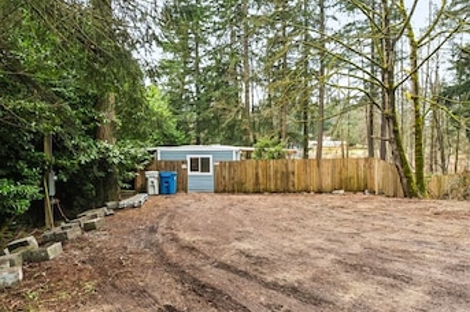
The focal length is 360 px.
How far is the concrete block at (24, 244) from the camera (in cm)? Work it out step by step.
Endpoints: (6, 247), (37, 241)
True size ≈ 37.2 cm
Size in pixels = √((37 − 6)² + (247 − 241)²) = 32 px
Depth = focal length × true size / size in pixels = 360 × 37.2 / 32 = 418.5 cm
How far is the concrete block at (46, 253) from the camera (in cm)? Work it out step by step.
Endpoints: (24, 260), (62, 247)
True size ≈ 40.0 cm
Size in pixels = √((62 − 24)² + (260 − 247)²) = 40 px
Depth = focal length × true size / size in pixels = 360 × 40.0 / 40 = 360.0 cm
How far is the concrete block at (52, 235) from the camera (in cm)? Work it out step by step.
Endpoints: (40, 236), (68, 236)
True size ≈ 34.5 cm
Size in pixels = 68 − 40 = 28 px
Depth = focal length × true size / size in pixels = 360 × 34.5 / 28 = 443.6 cm
